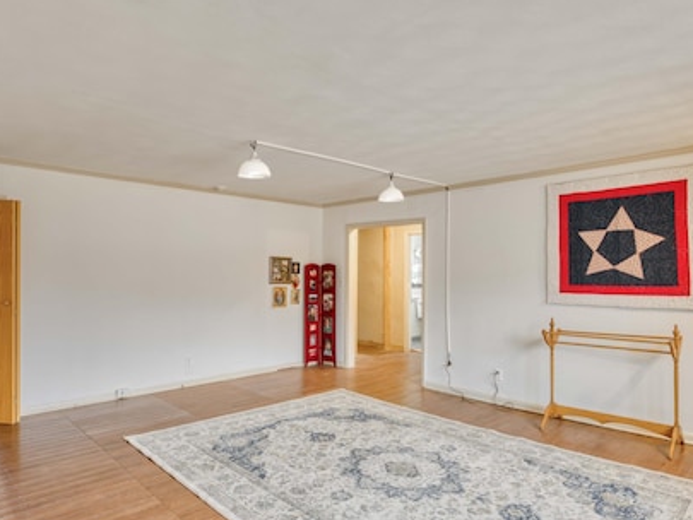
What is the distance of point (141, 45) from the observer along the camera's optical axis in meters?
2.24

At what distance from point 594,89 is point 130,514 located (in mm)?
3772

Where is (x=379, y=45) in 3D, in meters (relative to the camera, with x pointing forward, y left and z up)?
(2.28, -0.15, 1.03)

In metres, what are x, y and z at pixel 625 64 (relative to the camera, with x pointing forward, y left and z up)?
(2.55, -1.45, 1.02)

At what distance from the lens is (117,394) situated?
508 centimetres

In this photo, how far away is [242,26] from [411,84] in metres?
1.08

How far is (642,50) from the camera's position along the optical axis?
7.87 ft

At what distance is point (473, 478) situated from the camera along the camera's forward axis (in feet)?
10.7

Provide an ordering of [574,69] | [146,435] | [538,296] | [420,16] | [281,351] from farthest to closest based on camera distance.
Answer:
[281,351]
[538,296]
[146,435]
[574,69]
[420,16]

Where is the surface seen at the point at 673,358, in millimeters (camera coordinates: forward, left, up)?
(4094, -2751, -841)

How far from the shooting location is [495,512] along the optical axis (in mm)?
2810

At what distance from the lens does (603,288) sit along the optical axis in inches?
181

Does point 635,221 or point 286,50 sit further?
point 635,221

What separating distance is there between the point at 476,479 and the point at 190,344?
3891 mm

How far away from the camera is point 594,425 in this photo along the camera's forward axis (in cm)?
461

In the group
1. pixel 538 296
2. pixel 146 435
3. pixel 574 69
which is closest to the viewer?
pixel 574 69

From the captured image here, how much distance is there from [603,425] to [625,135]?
2.70m

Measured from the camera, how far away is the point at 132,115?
3.21 metres

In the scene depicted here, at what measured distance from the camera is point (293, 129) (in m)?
3.53

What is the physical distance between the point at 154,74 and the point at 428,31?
151 cm

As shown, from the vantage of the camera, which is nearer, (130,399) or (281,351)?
(130,399)

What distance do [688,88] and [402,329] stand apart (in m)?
6.60

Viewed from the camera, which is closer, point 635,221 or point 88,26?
point 88,26
